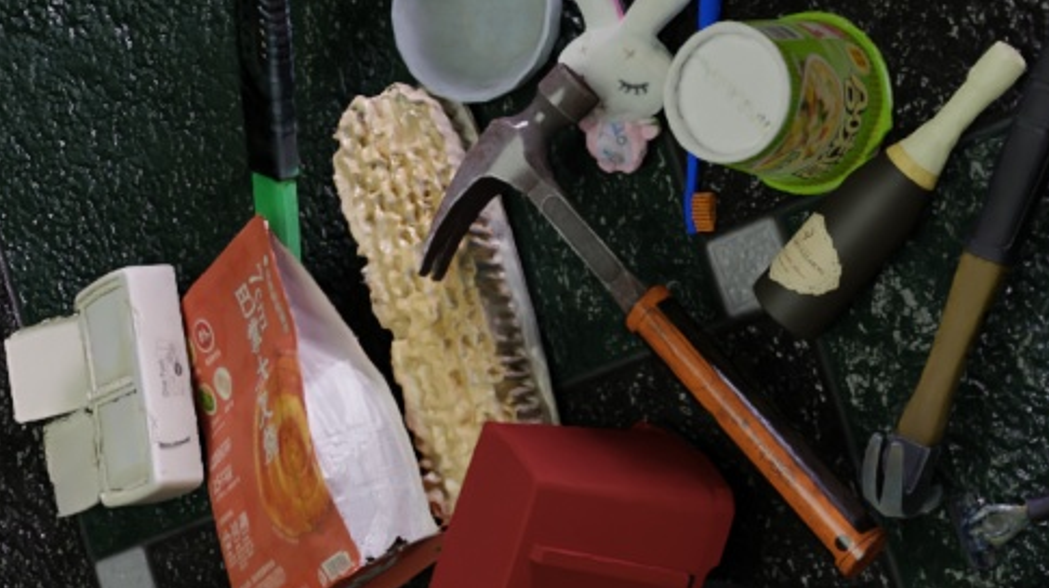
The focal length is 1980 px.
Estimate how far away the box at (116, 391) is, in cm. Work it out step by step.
Edge pixels: (112, 271), (147, 504)
True size parallel to the image plane ≈ 15.1 cm
Size in pixels = √((147 − 112)² + (504 − 271)²) = 236 px
Depth = focal length × true size ÷ size in pixels = 1980 × 15.1 ÷ 236 = 126.7 cm
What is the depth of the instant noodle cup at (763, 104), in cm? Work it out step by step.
Edge pixels: (664, 102), (892, 102)
True size parallel to the image plane ≈ 11.8 cm
Size in pixels = 892 − 664 = 228 px
Depth = focal length × true size ÷ size in pixels = 1980 × 11.8 ÷ 228 = 102.5 cm
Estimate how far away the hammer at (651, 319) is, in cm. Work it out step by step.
Edge pixels: (433, 218), (885, 540)
True size parallel to the image plane ≈ 29.3 cm
Size in pixels = √((885 − 433)² + (540 − 218)²) = 555 px
Depth = focal length × true size ÷ size in pixels = 1980 × 29.3 ÷ 555 = 104.5 cm
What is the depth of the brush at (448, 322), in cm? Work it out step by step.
Edge pixels: (353, 101), (465, 476)
True size parallel to the image plane ≈ 22.8 cm
Size in pixels = √((465 − 353)² + (476 − 101)²) = 391 px
Depth = focal length × true size ÷ size in pixels = 1980 × 22.8 ÷ 391 = 115.5 cm
